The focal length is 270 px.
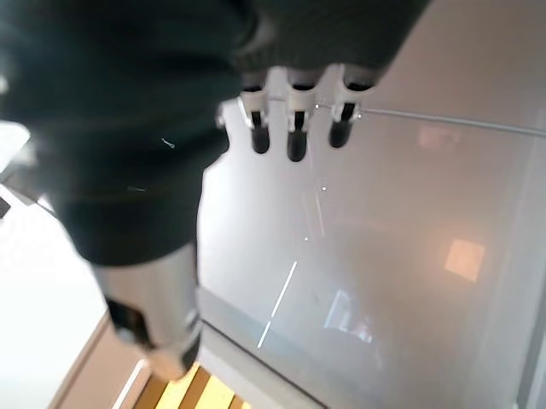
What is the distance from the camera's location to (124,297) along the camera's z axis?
69 mm

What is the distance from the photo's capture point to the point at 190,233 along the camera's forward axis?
0.068m

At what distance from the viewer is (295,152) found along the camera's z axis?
18.0 centimetres

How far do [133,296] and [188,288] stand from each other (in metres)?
0.014

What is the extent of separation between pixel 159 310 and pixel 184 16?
0.220 feet

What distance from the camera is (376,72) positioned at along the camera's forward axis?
0.080 meters

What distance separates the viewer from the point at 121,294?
2.70 inches

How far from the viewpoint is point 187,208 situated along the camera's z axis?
62 millimetres

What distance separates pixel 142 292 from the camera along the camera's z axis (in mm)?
69

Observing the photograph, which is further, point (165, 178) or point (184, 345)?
point (184, 345)

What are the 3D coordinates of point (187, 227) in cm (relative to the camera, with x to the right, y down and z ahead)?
(-1.8, 0.2, 6.5)

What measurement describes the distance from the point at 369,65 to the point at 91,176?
0.246 ft

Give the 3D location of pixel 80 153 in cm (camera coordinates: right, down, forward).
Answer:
(-3.3, -1.2, 4.9)

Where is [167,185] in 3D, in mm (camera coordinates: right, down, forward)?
(-19, -7, 56)

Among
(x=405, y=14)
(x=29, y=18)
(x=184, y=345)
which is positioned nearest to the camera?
(x=29, y=18)

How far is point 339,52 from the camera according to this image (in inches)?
2.65

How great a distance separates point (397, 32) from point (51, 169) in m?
0.083

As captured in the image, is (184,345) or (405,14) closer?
(405,14)

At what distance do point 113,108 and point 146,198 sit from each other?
18 mm

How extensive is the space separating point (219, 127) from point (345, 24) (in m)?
0.037

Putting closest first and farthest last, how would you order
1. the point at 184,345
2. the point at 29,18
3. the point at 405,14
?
the point at 29,18 → the point at 405,14 → the point at 184,345

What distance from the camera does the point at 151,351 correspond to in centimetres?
8.2

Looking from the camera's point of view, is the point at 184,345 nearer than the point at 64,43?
No
